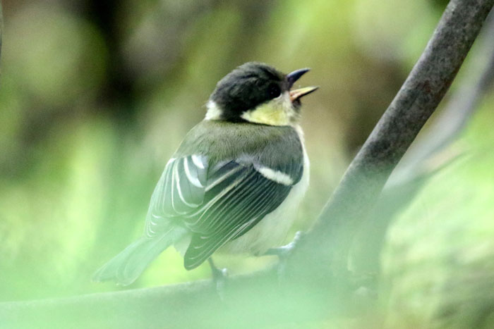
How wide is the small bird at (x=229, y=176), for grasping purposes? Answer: 2.0 inches or so.
